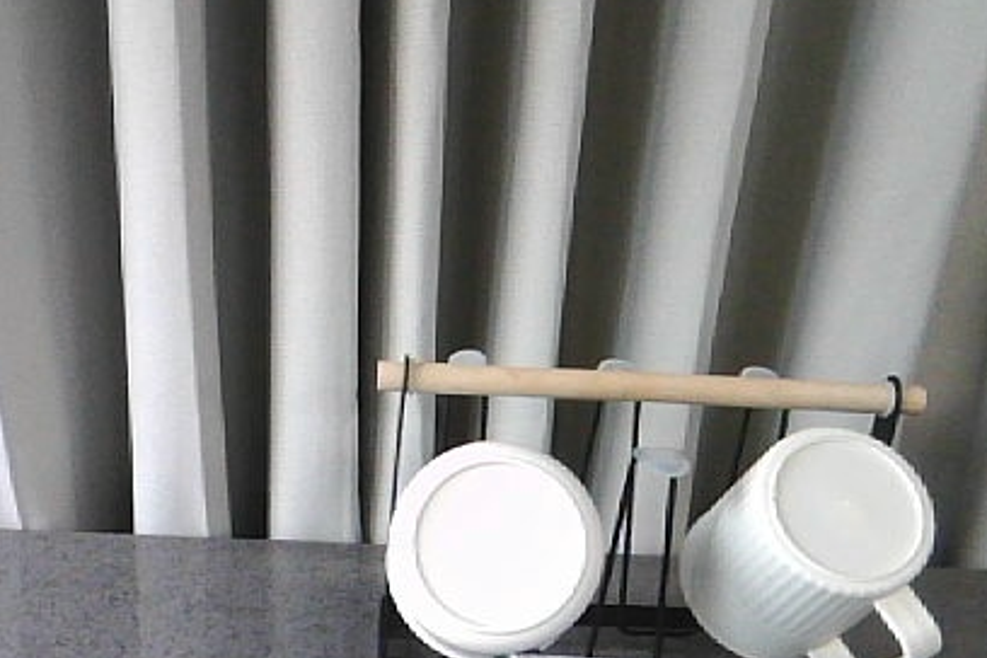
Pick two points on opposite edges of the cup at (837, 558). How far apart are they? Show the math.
Real size ≈ 11.1 cm
Edge pixels: (680, 568), (928, 553)
Apparent size = √((928 − 680)² + (568 − 553)²) = 248 px
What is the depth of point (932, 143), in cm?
60.5
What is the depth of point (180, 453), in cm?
70.2
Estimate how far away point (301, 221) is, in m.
0.63
